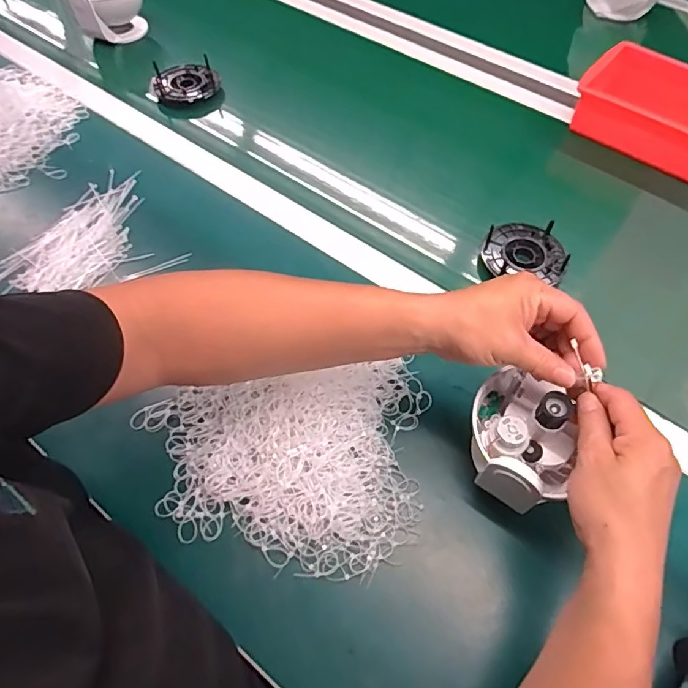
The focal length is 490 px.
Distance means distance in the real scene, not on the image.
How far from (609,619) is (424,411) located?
238 mm

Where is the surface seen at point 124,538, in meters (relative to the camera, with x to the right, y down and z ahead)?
(-0.172, 0.152, 0.418)

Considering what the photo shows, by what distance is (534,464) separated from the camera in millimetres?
389

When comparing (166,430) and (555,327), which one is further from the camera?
(166,430)

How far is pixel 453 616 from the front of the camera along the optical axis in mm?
405

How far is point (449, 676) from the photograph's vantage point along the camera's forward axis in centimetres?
38.7

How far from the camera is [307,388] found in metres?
0.465

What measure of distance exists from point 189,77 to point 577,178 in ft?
2.029

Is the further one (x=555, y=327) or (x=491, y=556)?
(x=491, y=556)

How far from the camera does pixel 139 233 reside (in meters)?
0.626

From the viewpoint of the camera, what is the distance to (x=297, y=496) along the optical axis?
17.11 inches

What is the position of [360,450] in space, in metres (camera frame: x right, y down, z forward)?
(0.017, 0.096, 0.453)

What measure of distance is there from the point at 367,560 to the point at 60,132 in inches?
27.72

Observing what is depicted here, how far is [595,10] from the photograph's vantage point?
875 millimetres

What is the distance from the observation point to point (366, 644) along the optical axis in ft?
1.323

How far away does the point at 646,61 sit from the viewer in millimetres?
685

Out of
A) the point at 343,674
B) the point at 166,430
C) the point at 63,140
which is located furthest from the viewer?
the point at 63,140

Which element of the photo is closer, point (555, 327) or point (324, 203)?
point (555, 327)

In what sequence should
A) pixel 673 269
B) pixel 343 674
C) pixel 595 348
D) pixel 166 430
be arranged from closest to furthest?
pixel 595 348 < pixel 343 674 < pixel 166 430 < pixel 673 269

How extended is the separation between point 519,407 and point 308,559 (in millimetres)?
219

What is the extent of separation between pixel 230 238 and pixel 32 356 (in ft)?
1.192

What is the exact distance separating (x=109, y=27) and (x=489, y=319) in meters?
0.879

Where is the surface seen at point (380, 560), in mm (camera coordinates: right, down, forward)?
(32, 180, 421)
